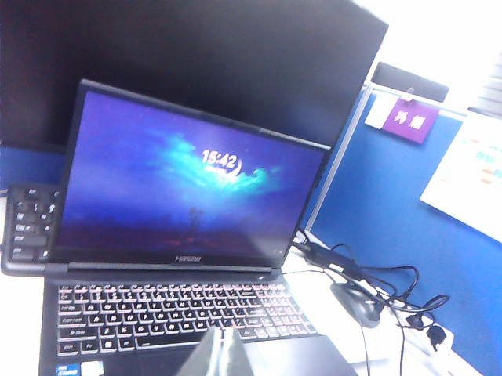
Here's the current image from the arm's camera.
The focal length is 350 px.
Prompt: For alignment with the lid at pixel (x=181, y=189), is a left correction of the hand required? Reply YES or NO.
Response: YES.

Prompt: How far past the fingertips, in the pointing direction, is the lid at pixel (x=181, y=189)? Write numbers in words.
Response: Thirty-five centimetres.

